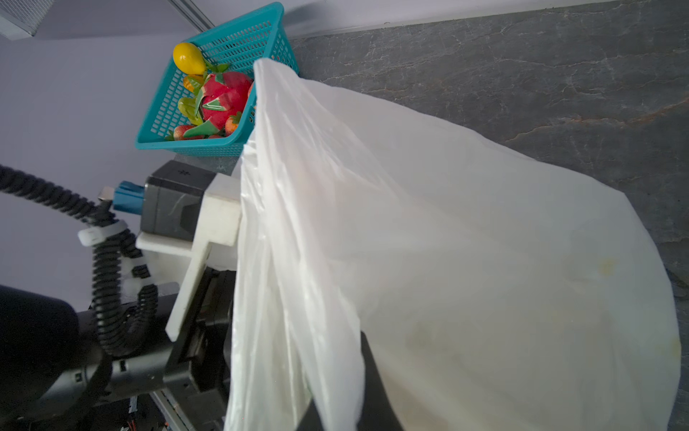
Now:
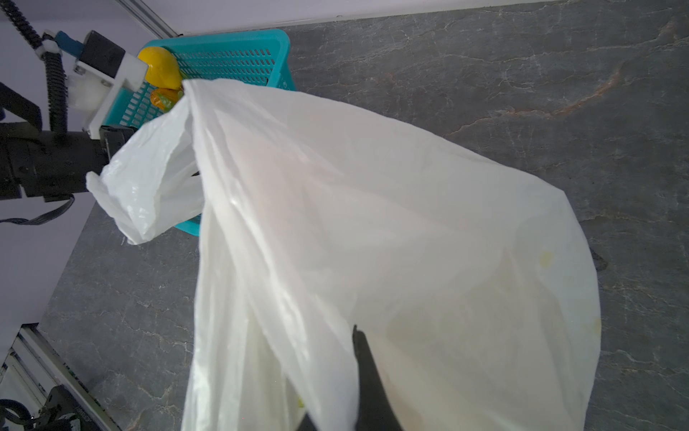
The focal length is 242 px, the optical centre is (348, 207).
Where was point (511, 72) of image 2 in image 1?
[577, 77]
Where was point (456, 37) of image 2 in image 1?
[514, 40]
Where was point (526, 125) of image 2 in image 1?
[594, 134]
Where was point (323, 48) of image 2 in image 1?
[370, 55]
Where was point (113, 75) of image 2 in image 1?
moved
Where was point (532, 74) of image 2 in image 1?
[603, 79]
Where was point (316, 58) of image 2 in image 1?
[363, 65]
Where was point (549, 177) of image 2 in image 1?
[622, 192]
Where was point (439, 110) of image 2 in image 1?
[493, 117]
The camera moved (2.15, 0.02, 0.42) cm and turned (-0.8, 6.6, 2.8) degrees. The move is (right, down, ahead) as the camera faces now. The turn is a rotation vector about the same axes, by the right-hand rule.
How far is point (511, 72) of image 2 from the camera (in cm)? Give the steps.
Same point in image 1: (577, 77)
Lens distortion: small, but non-square pixels can throw off triangulation
Depth by eye ≈ 30.4 cm
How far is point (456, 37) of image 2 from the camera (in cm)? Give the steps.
Same point in image 1: (514, 40)
Lens distortion: small, but non-square pixels can throw off triangulation
Depth by eye ≈ 34.3 cm
